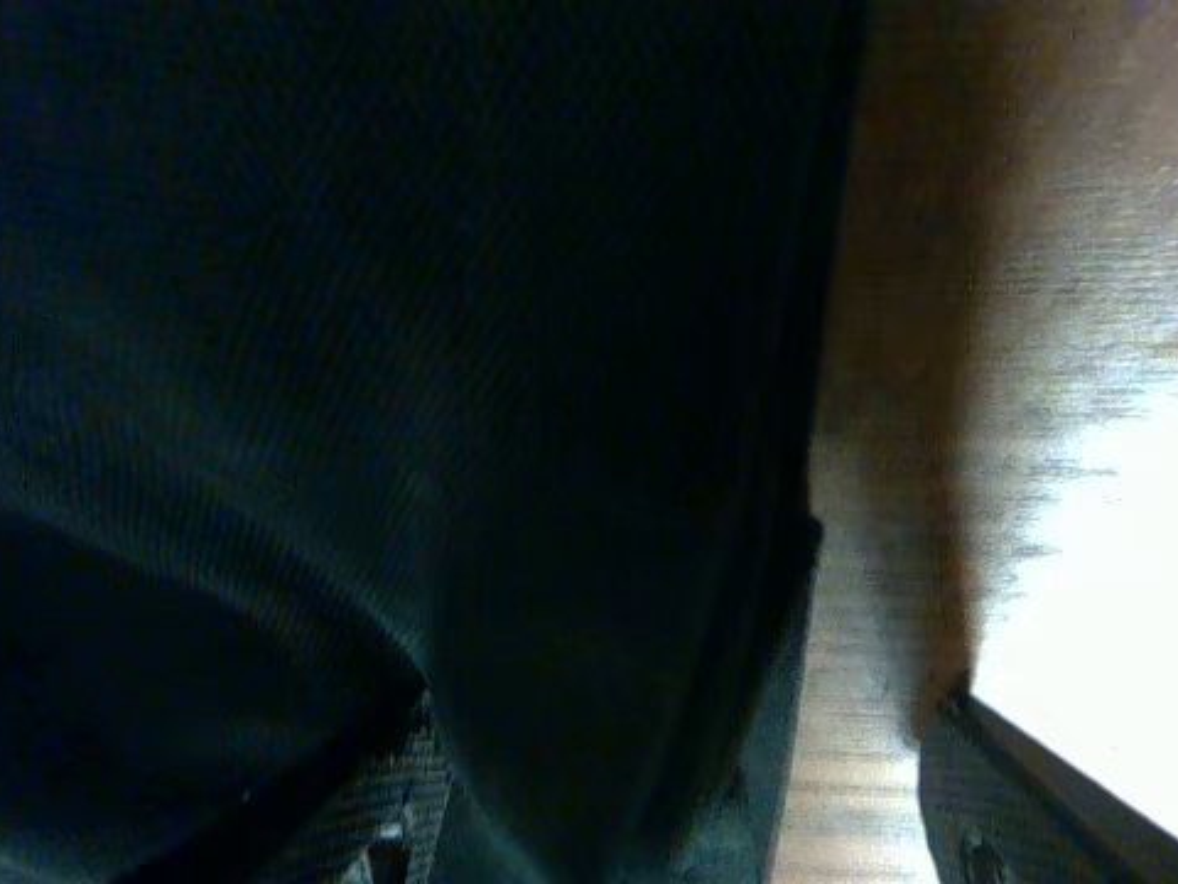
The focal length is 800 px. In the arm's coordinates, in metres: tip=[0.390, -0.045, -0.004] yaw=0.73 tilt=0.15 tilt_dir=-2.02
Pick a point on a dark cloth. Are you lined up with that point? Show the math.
Dark cloth: at (364, 261)
Going straight down, the gripper lands at: (680, 731)
Gap right in the picture ≈ -0.031 m
Gap up in the picture ≈ 0.054 m
Picture right, in the arm's axes = (cos(yaw), sin(yaw)) = (cos(0.73), sin(0.73)) = (0.745, 0.667)
Picture up, in the arm's axes = (-sin(yaw), cos(yaw)) = (-0.667, 0.745)
Move = gap right · picture right + gap up · picture up = -0.031 · (0.745, 0.667) + 0.054 · (-0.667, 0.745) = (-0.059, 0.020) m
Target = tip + move = (0.390, -0.045) + (-0.059, 0.020) = (0.331, -0.025) m
Distance to move = √((-0.059)² + 0.020²) = 0.062 m
Lined up (within 0.02 m)? 0.062 ≥ 0.02, so no
